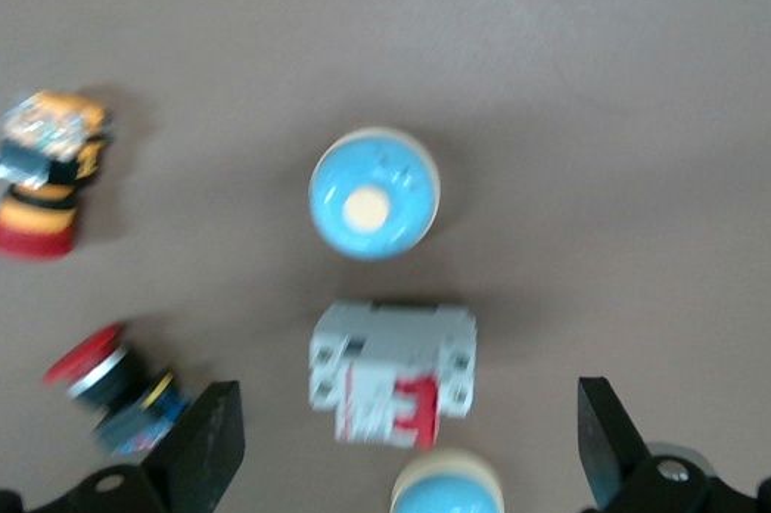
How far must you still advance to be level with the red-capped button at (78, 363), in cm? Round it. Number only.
11

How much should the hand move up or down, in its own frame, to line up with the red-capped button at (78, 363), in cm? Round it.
4 down

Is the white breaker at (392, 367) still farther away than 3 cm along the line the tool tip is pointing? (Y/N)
Y

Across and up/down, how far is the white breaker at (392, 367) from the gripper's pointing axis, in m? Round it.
0.01 to the left, then 0.03 down

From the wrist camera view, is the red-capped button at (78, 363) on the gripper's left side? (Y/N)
Y

